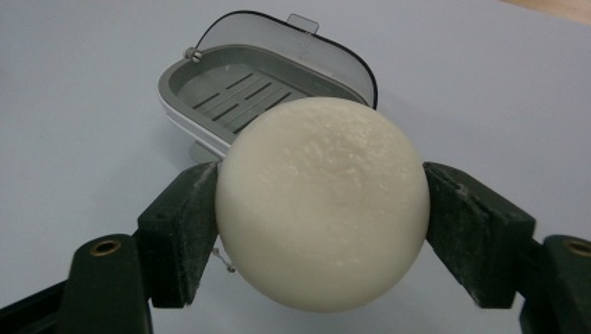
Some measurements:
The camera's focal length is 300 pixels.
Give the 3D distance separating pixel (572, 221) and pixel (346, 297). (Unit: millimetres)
About 164mm.
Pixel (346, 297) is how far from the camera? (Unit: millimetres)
About 78mm.
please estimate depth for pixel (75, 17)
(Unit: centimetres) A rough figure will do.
About 31cm.
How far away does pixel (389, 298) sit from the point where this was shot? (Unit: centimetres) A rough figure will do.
About 16cm.
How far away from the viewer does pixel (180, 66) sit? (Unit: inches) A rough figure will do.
About 7in.
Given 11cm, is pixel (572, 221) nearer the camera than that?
No.
